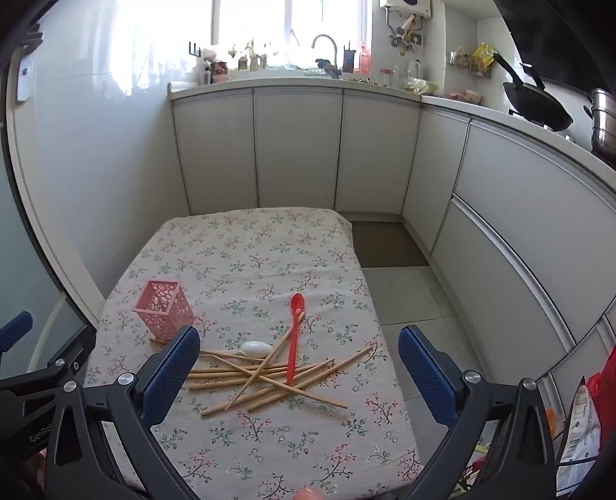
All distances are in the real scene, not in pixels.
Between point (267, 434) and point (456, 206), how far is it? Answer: 954 mm
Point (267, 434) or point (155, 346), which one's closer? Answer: point (267, 434)
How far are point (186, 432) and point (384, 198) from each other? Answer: 1312 mm
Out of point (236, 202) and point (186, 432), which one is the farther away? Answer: point (236, 202)
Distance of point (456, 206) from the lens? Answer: 775 mm
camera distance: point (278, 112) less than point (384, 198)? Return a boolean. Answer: true
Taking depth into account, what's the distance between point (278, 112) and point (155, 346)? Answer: 1023 mm
